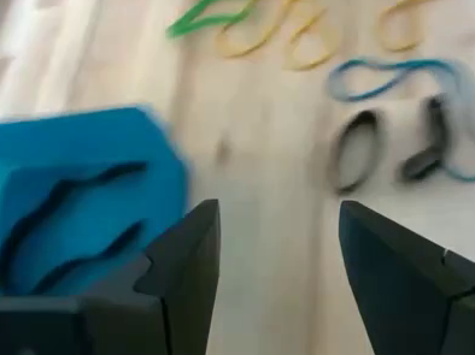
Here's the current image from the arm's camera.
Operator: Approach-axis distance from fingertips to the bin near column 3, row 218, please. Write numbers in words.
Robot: Seventeen centimetres.
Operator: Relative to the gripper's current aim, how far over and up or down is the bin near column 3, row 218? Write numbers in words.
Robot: Left by twenty centimetres, down by ten centimetres.
